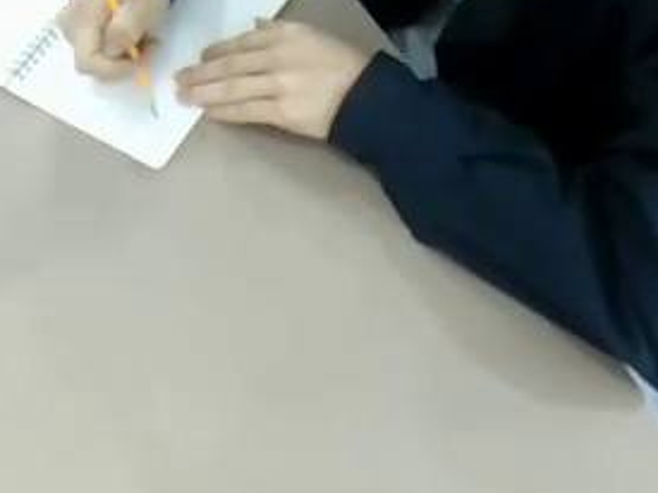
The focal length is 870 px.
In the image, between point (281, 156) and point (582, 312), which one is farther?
point (281, 156)

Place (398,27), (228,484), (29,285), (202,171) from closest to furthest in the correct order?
(228,484)
(29,285)
(202,171)
(398,27)

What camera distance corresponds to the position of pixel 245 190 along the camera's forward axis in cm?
59.2

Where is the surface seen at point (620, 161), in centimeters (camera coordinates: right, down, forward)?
(18.0, -5.6, 52.1)

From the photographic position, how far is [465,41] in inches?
26.88

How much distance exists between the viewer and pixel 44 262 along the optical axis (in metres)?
0.567

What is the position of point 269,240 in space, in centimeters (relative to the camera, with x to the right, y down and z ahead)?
(-4.0, -0.4, 57.9)

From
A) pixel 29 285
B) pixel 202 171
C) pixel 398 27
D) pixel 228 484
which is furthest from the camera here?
pixel 398 27

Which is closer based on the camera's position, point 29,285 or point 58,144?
point 29,285

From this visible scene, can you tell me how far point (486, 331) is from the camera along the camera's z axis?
1.847ft

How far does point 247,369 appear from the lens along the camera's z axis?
1.788 ft

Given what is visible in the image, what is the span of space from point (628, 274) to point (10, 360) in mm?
394

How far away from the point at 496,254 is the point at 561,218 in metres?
0.047

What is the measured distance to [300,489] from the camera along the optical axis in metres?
0.518

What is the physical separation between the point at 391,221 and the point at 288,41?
0.140 meters

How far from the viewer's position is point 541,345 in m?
0.562

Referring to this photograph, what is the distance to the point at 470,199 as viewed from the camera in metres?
0.538

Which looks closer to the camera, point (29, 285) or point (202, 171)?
point (29, 285)

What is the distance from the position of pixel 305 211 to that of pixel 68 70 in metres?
0.210

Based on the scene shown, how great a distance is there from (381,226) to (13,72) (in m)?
0.298

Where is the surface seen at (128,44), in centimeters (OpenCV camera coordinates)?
(-13.2, -13.6, 56.1)

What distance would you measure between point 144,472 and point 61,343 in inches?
4.01

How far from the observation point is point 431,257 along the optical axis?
581 millimetres
